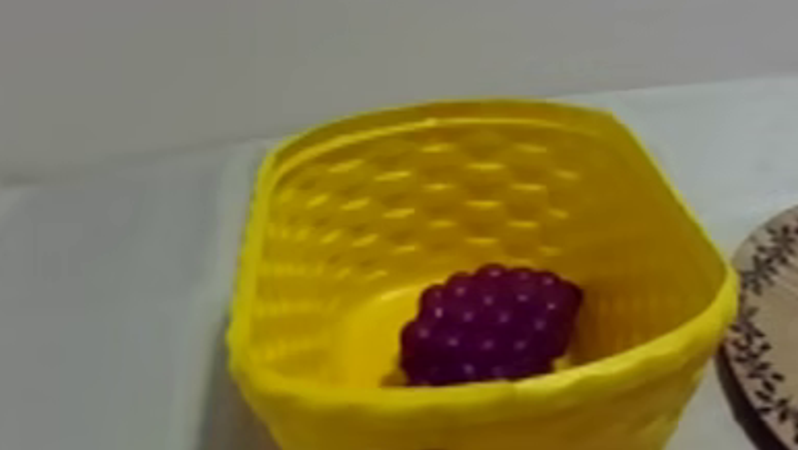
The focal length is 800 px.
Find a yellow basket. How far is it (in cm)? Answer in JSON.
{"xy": [413, 193], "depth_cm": 45.5}
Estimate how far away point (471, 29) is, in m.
0.651
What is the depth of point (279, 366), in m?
0.349
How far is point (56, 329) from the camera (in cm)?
50.3
